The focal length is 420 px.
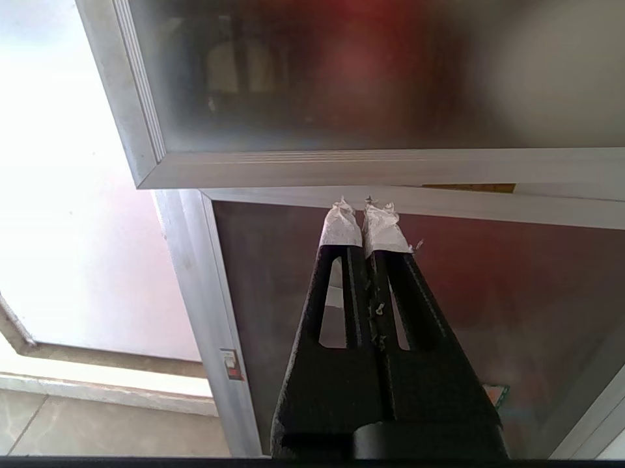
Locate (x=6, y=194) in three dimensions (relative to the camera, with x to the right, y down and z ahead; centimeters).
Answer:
(-59.5, -7.7, 82.4)

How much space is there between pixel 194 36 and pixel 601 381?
67.4 centimetres

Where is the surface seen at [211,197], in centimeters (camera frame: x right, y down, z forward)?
(-11.4, -4.1, 47.5)

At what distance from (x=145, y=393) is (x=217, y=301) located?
768mm

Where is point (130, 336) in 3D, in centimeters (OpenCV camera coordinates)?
(-46.6, 26.2, 108.1)

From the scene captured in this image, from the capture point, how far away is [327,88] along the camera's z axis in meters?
0.384

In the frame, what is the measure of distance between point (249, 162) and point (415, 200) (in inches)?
6.86

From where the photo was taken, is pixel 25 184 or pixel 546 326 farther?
pixel 25 184

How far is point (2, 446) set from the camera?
1145mm

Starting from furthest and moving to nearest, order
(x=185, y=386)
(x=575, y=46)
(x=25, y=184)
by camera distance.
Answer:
(x=185, y=386) → (x=25, y=184) → (x=575, y=46)

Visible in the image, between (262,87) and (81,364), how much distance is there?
1.071 m

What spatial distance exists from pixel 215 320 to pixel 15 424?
0.989 m

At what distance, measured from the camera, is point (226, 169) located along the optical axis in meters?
0.432

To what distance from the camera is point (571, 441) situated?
0.684 meters

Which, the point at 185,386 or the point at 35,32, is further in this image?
the point at 185,386

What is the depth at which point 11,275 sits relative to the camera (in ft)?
3.246

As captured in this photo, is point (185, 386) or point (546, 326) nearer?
point (546, 326)

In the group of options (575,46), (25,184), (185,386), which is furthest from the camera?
(185,386)

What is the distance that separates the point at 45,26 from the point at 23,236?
0.479 m

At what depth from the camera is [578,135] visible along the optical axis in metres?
0.379

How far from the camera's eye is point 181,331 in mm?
1036

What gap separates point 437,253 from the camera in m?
0.474

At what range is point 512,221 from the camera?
1.415 ft
